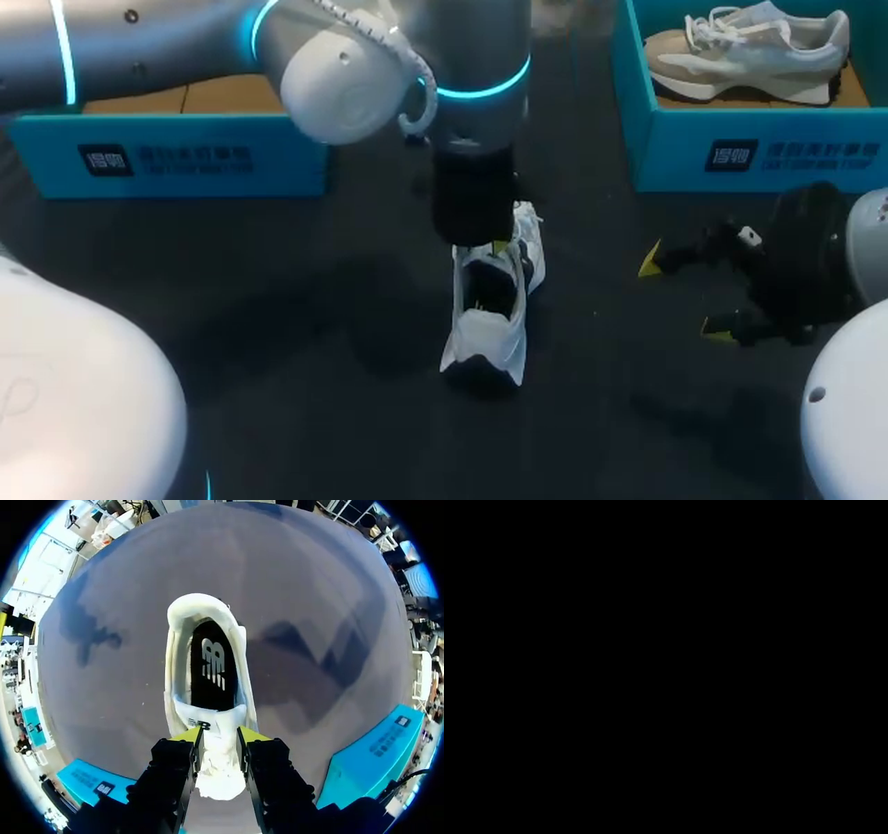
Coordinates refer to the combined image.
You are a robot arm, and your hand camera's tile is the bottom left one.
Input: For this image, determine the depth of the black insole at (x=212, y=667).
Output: around 0.171 m
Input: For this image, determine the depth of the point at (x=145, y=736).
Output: around 0.224 m
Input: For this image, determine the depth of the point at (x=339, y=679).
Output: around 0.199 m
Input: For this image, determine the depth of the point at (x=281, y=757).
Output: around 0.069 m
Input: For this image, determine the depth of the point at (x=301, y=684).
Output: around 0.203 m
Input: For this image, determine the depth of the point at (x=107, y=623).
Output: around 0.215 m
